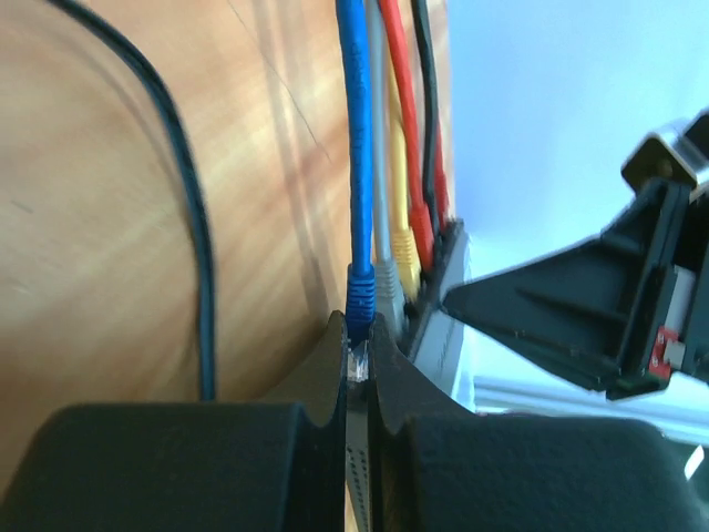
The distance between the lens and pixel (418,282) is 21 cm.
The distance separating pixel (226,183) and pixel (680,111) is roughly 41 cm.
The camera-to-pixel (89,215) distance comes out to 6 cm.
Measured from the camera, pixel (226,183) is 9 cm away.
